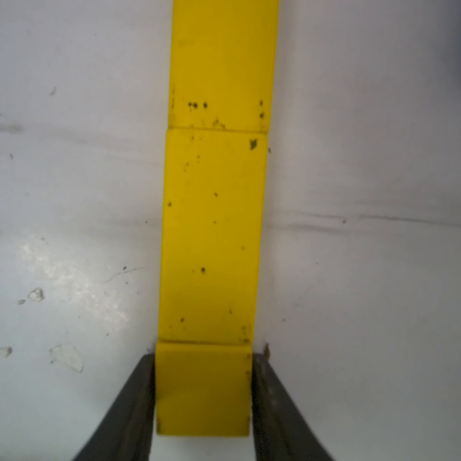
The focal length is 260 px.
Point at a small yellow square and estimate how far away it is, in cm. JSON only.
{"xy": [202, 392], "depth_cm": 8.3}
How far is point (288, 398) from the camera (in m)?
0.072
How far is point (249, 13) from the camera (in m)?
0.075
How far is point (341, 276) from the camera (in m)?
0.095
